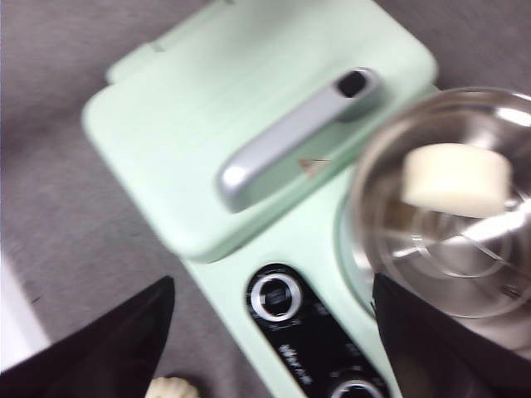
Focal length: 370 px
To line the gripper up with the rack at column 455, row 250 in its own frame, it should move 0.121 m to the right and 0.051 m down.
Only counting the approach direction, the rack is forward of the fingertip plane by 0.115 m.
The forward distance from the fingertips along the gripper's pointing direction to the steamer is 0.089 m.
